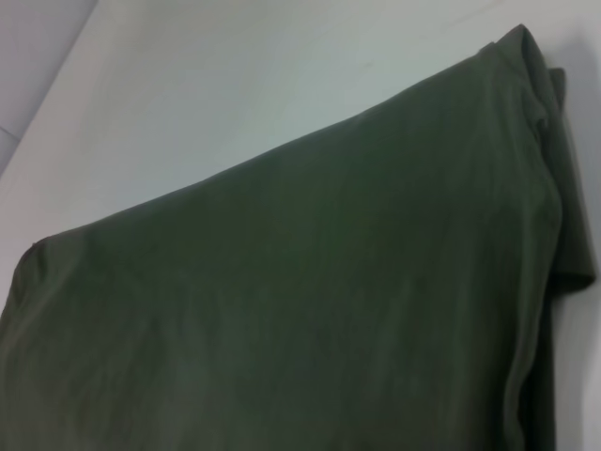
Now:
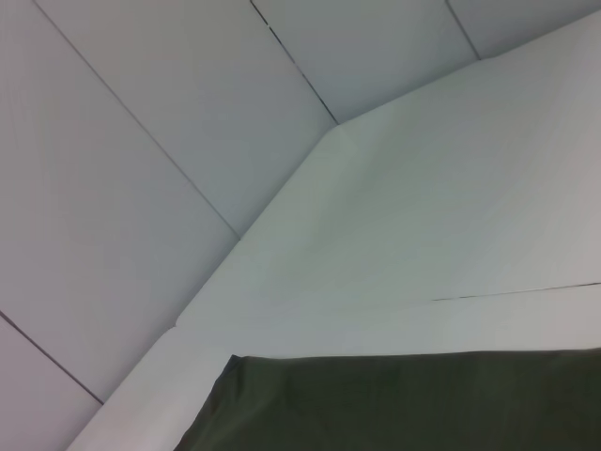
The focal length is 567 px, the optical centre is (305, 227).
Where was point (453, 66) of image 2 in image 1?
out of view
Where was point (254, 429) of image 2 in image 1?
[62, 304]
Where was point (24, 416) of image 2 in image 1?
out of view
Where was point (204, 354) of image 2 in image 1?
[3, 252]
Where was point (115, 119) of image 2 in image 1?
out of view
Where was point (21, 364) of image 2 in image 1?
out of view
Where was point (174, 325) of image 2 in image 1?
out of view
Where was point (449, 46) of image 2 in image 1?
out of view
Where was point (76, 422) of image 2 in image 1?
out of view
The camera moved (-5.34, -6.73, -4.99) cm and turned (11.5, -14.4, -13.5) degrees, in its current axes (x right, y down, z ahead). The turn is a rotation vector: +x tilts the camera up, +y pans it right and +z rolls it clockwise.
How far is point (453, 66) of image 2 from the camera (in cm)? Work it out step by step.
Match in image 1: out of view, so can't triangulate
Depth ≈ 101.5 cm
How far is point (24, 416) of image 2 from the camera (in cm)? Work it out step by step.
Match in image 1: out of view, so can't triangulate
Depth ≈ 84.2 cm
